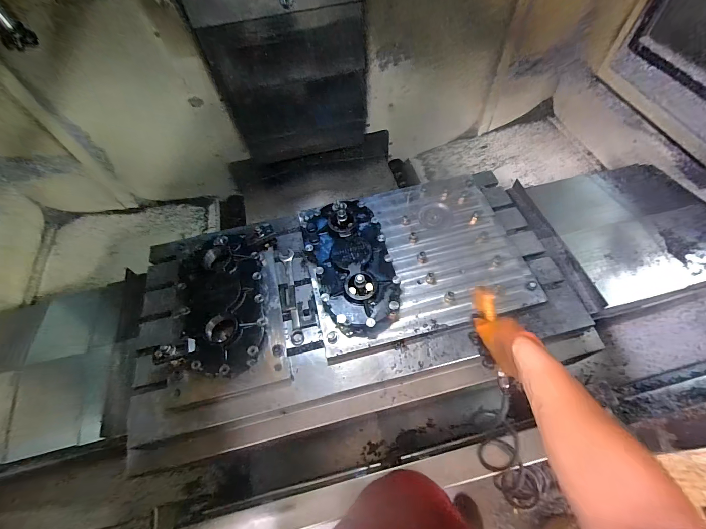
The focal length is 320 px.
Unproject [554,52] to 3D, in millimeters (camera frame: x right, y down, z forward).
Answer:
(1000, -1054, 1612)

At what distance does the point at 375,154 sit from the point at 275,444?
4.539 ft

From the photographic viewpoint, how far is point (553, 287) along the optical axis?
839mm

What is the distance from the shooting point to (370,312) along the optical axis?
0.821 meters

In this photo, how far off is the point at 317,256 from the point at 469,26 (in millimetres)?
1298

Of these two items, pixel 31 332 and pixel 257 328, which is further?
pixel 31 332

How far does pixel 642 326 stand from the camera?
1227 millimetres

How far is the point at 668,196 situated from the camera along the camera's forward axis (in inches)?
51.43

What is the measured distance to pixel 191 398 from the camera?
2.633 ft

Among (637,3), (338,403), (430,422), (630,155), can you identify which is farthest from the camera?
(630,155)

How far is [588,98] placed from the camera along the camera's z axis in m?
1.632

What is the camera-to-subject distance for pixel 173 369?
806 millimetres

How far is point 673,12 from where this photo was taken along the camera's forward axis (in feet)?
4.001

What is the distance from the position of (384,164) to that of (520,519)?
1.602 metres

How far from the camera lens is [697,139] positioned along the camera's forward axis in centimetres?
122.3

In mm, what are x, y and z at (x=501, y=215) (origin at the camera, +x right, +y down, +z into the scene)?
(462, -151, 1010)

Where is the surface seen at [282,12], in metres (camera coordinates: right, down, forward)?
(-0.272, -0.966, 1.240)

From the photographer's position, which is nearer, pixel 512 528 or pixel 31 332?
pixel 512 528

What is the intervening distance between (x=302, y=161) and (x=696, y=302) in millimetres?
1770

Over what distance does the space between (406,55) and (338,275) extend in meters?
1.206

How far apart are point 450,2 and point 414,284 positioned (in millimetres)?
1248

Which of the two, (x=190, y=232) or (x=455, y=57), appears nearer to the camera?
(x=455, y=57)

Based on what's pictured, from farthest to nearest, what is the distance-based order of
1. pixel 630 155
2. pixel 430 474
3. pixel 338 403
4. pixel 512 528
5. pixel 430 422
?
pixel 630 155 > pixel 512 528 > pixel 430 422 > pixel 338 403 > pixel 430 474
